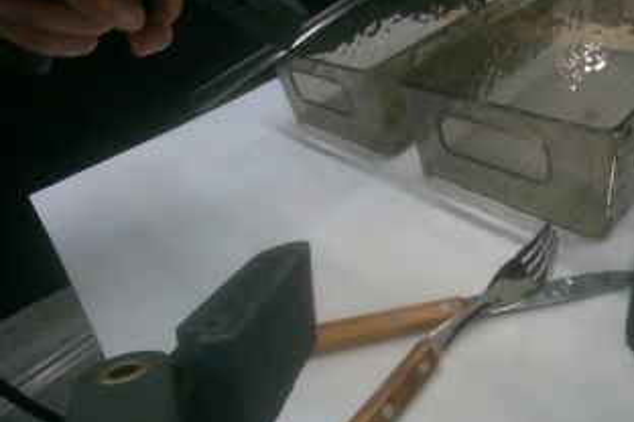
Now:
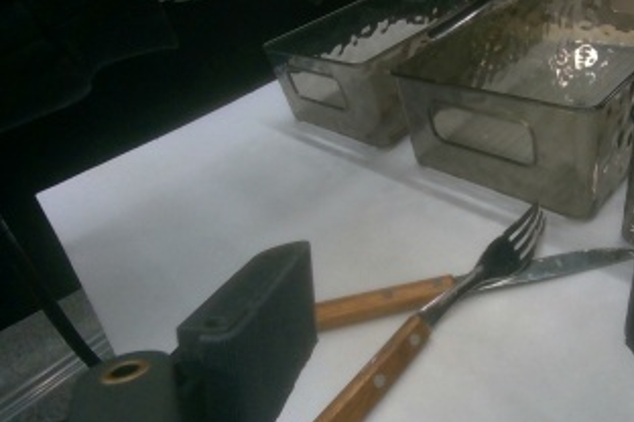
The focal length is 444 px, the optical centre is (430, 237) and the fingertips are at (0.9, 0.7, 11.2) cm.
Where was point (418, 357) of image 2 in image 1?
[427, 384]
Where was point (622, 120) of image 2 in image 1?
out of view
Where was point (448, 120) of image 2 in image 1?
[455, 130]
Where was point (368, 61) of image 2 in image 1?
[375, 67]
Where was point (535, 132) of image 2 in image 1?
[549, 150]
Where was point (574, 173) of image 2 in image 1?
[588, 191]
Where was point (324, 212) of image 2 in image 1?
[326, 222]
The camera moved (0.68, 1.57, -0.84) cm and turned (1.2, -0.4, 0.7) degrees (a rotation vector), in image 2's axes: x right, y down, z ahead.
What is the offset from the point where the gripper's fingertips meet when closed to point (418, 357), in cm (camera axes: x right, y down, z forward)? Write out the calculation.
Match in image 1: (427, 384)
Lens distortion: small
Corrected for the turn = (427, 384) rotated by (-1.2, 0.4, -0.7) degrees = (432, 394)
Disparity in y = 394 - 357 = 37 px
Pixels from centre = 394 - 237 = 157 px
Depth = (focal length × move down - pixels from centre × move ahead) / disparity = (444 × 1.57 - 157 × (-0.84)) / 37 = (697.08 - (-131.88)) / 37 = 828.96 / 37 = 22.4 cm
Right of the camera = (x - centre x) × depth / focal length = (418 - 430) × 22.4 / 444 = -0.6 cm
Down from the camera = (y - centre y) × depth / focal length = (357 - 237) × 22.4 / 444 = 6.1 cm
Offset = (right, down, depth) - fingertips = (-0.6, 6.1, 22.4) - (0.9, 0.7, 11.2) = (-1.5, 5.4, 11.2) cm
Is that point where the fingertips would close? no
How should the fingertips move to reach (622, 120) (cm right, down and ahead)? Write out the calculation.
Match in image 1: out of view, so can't triangulate
Estimated depth ≈ 24.8 cm
Right of the camera ≈ 10.9 cm
Down from the camera ≈ -6.6 cm
Offset = (right, down, depth) - fingertips = (10.9, -6.6, 24.8) - (0.9, 0.7, 11.2) = (10.0, -7.3, 13.6) cm
Is that point where the fingertips would close? no
